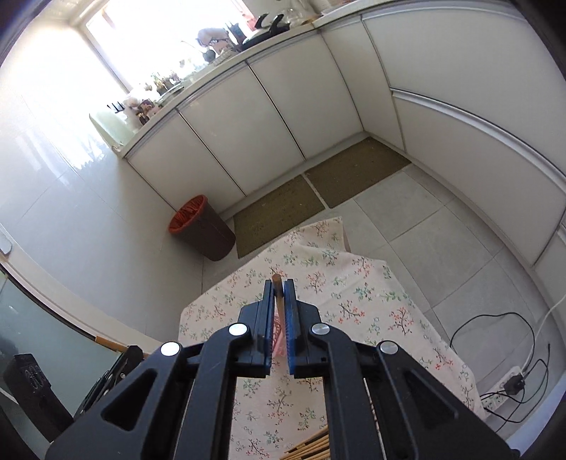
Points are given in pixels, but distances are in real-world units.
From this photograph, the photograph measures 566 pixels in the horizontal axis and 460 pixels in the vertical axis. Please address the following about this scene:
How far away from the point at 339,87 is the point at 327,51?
212 millimetres

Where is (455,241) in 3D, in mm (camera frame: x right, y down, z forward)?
(620, 27, 581)

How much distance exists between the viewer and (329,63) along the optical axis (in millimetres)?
838

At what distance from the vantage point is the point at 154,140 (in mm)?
919

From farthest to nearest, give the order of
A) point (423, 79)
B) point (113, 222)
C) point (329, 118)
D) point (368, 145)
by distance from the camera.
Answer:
point (368, 145) → point (329, 118) → point (113, 222) → point (423, 79)

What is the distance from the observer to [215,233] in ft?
3.551

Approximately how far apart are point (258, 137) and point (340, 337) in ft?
3.700

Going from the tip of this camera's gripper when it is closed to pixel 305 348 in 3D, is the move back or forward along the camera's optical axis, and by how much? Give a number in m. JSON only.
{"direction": "back", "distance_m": 0.057}

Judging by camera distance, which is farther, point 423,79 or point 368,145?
point 368,145

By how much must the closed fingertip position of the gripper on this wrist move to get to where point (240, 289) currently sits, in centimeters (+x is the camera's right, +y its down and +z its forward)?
(-10.8, 11.6, 45.0)

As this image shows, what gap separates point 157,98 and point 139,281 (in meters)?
1.303

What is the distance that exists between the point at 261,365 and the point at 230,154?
3.763 feet

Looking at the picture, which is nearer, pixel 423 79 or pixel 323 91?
pixel 423 79

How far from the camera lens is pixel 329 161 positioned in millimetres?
1235

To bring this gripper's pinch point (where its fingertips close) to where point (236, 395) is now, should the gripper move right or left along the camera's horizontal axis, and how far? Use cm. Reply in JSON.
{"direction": "left", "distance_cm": 9.8}

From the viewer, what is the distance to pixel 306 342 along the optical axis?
74 mm

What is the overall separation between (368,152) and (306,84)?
50.7 cm

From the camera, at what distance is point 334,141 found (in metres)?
1.155

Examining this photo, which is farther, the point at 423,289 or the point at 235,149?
the point at 235,149

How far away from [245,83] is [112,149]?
0.774 meters

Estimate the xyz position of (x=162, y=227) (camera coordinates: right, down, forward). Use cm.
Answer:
(-61.3, -3.4, 103.2)

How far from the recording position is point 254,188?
1255mm

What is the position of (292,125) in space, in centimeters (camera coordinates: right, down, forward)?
(6.9, -57.0, 104.3)

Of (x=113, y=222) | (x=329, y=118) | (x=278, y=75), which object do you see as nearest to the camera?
(x=113, y=222)

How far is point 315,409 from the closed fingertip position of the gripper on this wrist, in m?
0.344

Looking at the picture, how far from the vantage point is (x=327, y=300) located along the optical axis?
17.53 inches

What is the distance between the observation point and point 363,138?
1184mm
